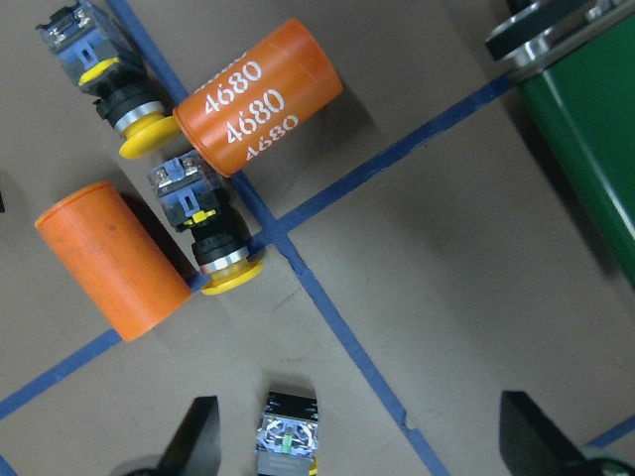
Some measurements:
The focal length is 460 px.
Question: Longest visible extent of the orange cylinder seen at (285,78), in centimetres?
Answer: 8.0 cm.

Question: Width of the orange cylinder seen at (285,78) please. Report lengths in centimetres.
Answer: 4.4 cm.

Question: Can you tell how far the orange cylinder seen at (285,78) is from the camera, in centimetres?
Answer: 22.9 cm.

